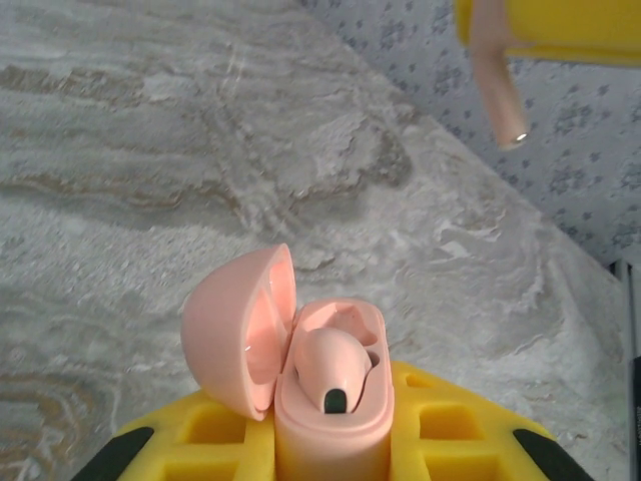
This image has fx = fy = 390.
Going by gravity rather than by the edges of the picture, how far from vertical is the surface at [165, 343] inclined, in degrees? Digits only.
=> 90
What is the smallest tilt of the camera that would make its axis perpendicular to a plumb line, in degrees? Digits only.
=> 42
